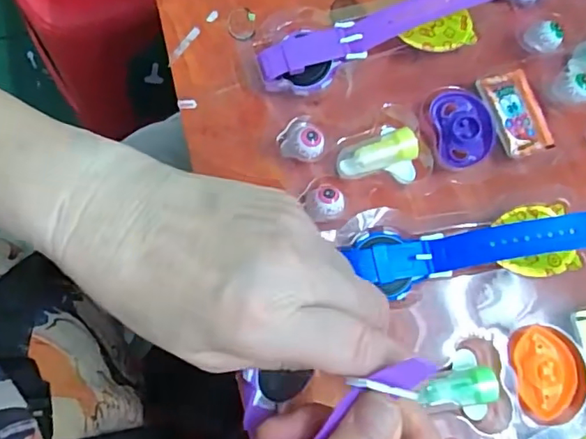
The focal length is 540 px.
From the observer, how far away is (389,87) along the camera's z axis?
325 mm

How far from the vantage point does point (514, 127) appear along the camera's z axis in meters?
0.316

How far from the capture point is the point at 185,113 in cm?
32.5

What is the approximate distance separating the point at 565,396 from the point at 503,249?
3.34 inches

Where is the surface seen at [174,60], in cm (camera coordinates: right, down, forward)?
(-7.2, -9.8, 33.2)

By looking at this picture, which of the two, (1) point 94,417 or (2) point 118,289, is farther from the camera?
(1) point 94,417

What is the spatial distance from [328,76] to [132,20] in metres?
0.458

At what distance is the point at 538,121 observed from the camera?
0.321 meters

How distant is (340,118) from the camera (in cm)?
33.0

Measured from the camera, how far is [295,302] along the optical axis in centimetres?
18.9

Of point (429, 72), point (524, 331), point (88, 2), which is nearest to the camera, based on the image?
point (524, 331)

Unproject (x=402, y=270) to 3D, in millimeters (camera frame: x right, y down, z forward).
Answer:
(58, 27, 284)

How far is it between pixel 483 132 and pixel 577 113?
0.195ft

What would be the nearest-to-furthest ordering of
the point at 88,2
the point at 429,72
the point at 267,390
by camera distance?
the point at 267,390 < the point at 429,72 < the point at 88,2

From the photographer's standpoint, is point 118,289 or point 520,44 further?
point 520,44

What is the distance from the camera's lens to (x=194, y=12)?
0.340 meters

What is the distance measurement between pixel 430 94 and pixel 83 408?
0.884 ft

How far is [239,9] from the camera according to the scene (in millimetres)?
341

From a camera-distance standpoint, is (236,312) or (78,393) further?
(78,393)

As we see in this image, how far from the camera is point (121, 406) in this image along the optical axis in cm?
31.9

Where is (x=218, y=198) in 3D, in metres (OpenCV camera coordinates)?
(-0.029, -0.008, 0.210)

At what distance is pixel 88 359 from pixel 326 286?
195 mm
